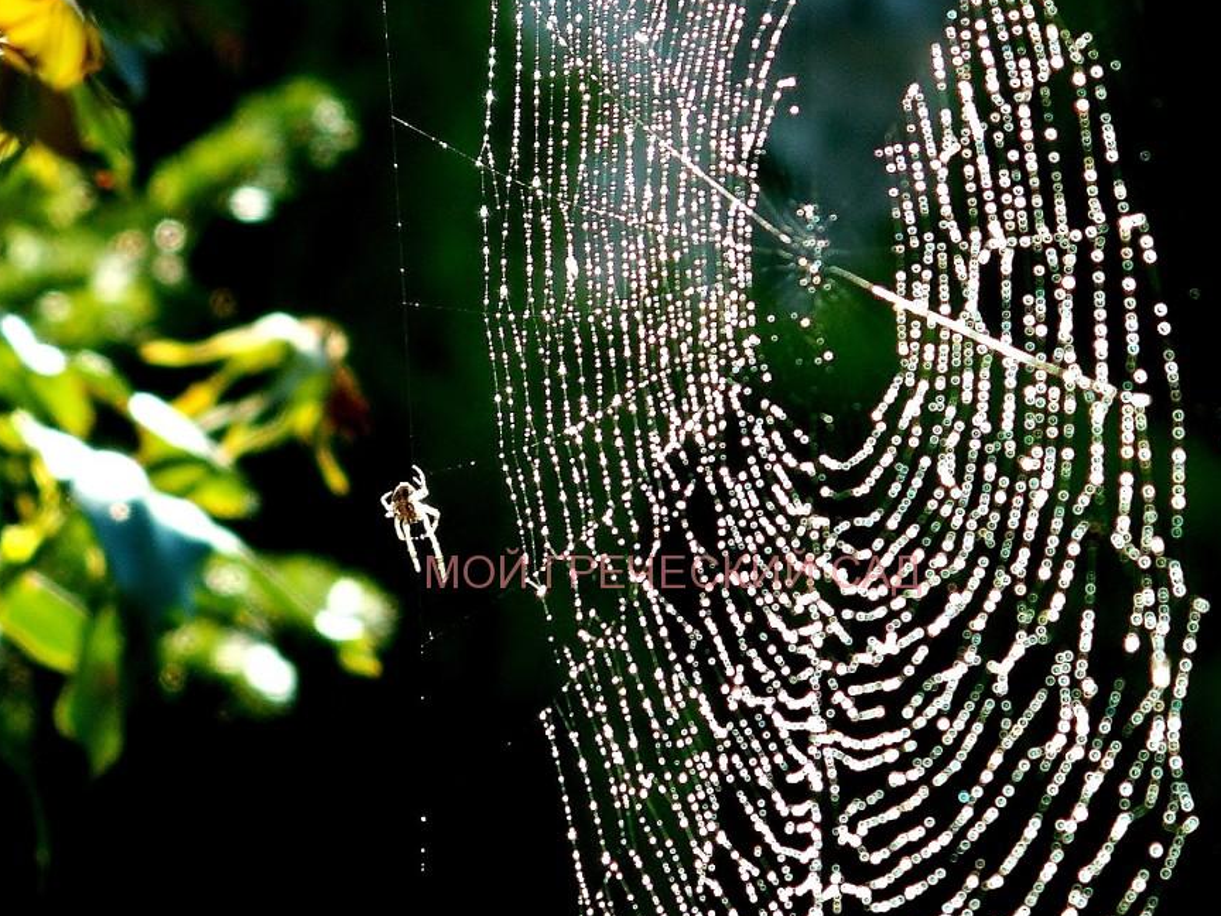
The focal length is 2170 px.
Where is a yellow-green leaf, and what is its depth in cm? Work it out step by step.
Pixel: (95, 693)
Edges: (92, 773), (105, 607)
Span in pixels = √((105 − 92)² + (773 − 607)²) = 167 px
Real span ≈ 3.4 cm
Depth = focal length × real span ÷ span in pixels = 2170 × 3.4 ÷ 167 = 44.2 cm
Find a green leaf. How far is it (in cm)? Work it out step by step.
Pixel: (132, 518)
Edges: (19, 413), (195, 581)
Span in pixels = √((195 − 19)² + (581 − 413)²) = 243 px
Real span ≈ 4.5 cm
Depth = focal length × real span ÷ span in pixels = 2170 × 4.5 ÷ 243 = 40.2 cm
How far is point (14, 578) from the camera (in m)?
0.451
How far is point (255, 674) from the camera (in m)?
0.501
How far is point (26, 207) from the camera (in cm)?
51.6
